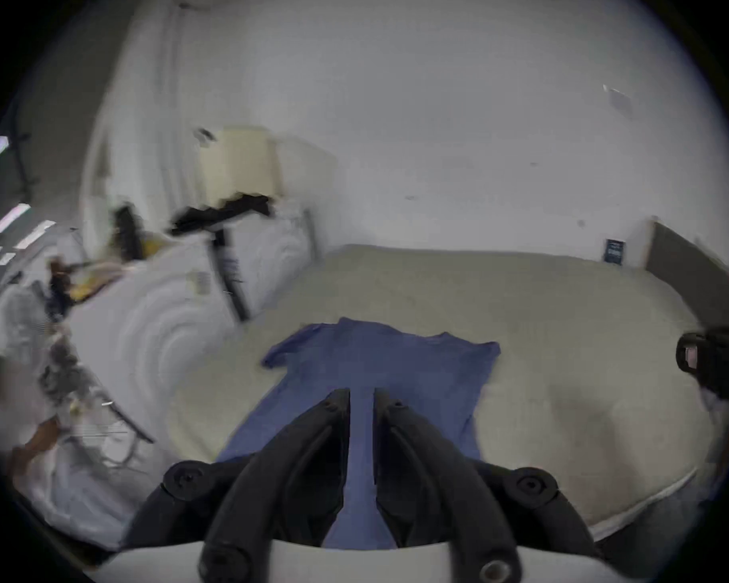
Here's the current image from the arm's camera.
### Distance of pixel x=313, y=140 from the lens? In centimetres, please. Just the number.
109.9

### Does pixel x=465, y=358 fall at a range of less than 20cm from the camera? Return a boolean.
False

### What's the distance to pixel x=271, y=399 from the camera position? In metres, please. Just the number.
0.438

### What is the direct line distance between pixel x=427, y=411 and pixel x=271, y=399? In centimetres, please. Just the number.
33.1

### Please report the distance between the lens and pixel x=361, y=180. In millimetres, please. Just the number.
1147

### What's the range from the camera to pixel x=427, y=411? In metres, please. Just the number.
0.375

